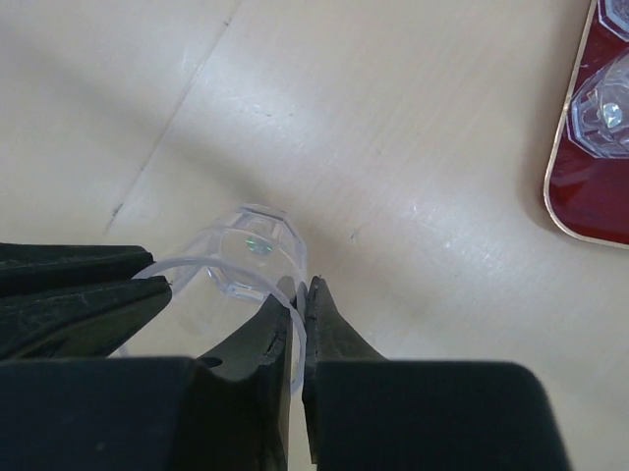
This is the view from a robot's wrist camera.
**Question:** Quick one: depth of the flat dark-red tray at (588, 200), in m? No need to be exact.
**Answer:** 0.22 m

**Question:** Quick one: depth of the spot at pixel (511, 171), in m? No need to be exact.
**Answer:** 0.23 m

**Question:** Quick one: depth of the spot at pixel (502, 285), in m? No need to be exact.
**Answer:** 0.23 m

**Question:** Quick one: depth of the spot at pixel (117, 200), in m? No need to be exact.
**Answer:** 0.25 m

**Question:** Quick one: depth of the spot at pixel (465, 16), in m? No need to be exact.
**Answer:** 0.22 m

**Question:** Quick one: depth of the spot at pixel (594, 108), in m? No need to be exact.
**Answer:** 0.21 m

